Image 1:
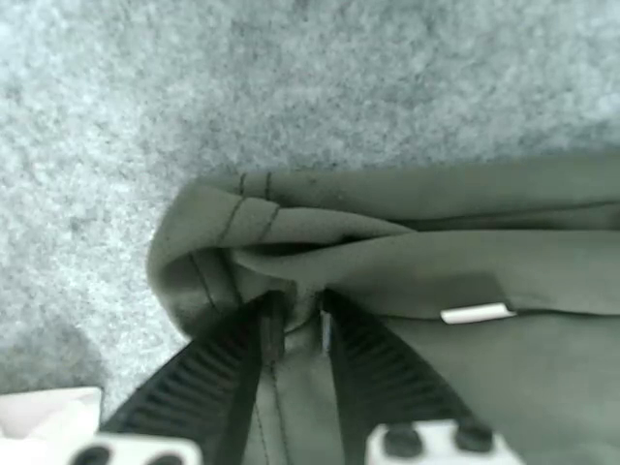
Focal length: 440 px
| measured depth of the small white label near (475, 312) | 12.6 cm |
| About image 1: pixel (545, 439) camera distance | 13.6 cm |
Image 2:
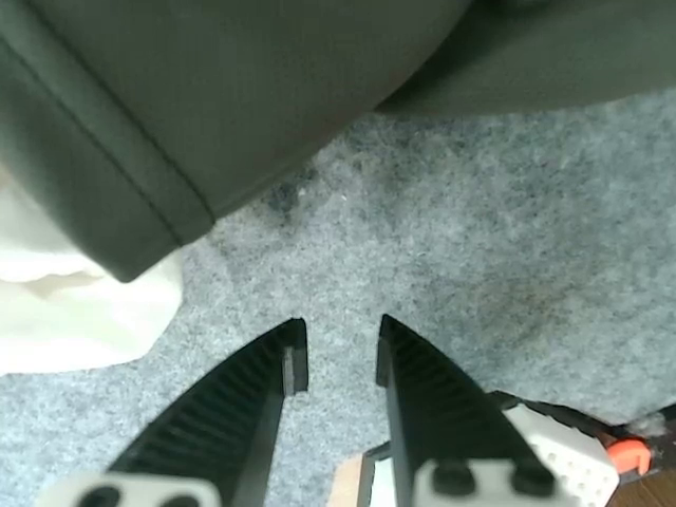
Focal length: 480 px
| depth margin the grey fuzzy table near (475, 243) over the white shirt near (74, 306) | 4.5 cm |
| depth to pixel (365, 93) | 9.4 cm |
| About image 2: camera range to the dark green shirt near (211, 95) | 8.2 cm |
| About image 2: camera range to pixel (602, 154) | 13.4 cm |
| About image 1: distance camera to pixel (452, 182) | 11.5 cm |
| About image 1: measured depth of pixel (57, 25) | 10.8 cm |
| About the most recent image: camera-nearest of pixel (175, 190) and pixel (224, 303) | Pixel (175, 190) |
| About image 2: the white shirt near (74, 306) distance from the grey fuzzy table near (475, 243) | 11.1 cm |
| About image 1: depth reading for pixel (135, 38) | 11.0 cm |
